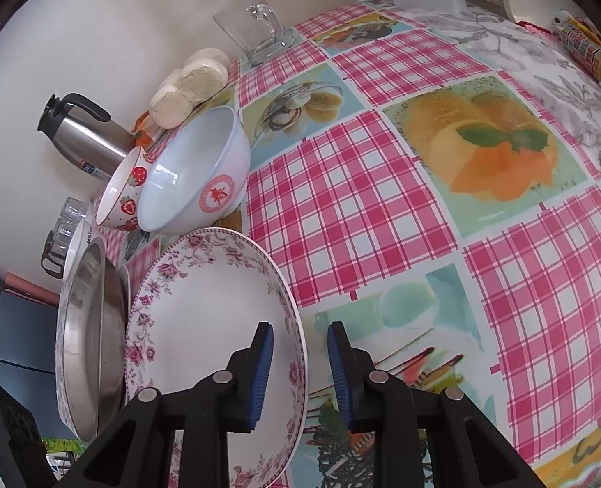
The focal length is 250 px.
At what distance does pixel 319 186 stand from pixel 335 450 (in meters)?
0.16

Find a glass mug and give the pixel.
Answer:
(254, 28)

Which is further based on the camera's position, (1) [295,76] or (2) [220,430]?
(1) [295,76]

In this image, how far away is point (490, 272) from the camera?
9.7cm

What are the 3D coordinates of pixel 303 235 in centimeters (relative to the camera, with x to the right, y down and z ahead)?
(0.2, -0.5, 15.7)

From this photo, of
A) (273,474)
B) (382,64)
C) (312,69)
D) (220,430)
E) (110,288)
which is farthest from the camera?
(312,69)

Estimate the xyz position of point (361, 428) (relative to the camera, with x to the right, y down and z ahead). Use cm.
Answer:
(1.9, 5.6, 6.1)

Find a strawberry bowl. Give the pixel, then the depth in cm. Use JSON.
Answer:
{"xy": [123, 195], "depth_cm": 22.0}

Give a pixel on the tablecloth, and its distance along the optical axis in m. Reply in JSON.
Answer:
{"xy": [417, 219], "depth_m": 0.125}

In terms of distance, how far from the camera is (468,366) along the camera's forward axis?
8.6 cm

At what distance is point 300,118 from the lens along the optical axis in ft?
0.68

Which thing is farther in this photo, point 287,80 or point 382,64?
point 287,80

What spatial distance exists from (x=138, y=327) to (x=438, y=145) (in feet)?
0.88

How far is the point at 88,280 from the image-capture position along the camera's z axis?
9.30 inches

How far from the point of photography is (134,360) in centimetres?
16.6

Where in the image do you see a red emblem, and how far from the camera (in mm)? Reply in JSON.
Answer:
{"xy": [216, 193], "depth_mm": 148}

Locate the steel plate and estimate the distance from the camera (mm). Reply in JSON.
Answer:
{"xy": [90, 335], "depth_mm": 224}

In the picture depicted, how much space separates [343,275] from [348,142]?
0.10m

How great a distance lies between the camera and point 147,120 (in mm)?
387

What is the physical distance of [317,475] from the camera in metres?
0.09

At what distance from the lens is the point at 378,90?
17.6cm

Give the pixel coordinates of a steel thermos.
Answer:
[84, 138]

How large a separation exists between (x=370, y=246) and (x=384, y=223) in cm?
1.5
